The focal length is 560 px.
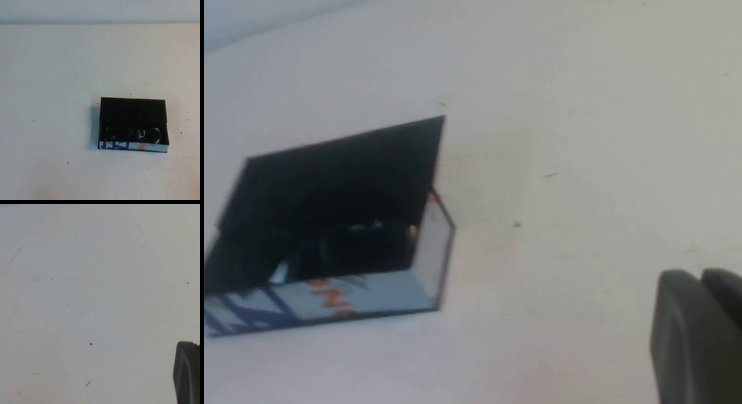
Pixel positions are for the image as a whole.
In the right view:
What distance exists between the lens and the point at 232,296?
347 mm

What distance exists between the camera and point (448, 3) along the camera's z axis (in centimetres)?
64.8

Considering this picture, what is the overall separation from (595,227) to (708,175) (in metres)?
0.071

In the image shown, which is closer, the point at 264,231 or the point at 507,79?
the point at 264,231

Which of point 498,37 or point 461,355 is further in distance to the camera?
point 498,37

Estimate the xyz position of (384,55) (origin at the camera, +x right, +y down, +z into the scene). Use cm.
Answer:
(-9.3, -15.4, 59.8)

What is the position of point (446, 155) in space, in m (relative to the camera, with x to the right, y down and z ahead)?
(-0.020, -0.036, 0.432)

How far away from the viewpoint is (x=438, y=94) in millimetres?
503

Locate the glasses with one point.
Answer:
(364, 240)

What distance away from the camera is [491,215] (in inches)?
14.41

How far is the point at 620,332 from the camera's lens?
27.3 cm

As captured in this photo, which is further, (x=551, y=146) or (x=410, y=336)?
(x=551, y=146)

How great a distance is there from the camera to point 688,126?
36.7 centimetres

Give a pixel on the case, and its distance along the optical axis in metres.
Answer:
[326,220], 0.359 metres

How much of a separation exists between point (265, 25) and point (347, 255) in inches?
21.73

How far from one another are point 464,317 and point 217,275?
168mm

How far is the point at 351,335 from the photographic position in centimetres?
33.6

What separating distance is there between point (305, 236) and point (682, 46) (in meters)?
0.310

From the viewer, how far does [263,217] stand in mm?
381
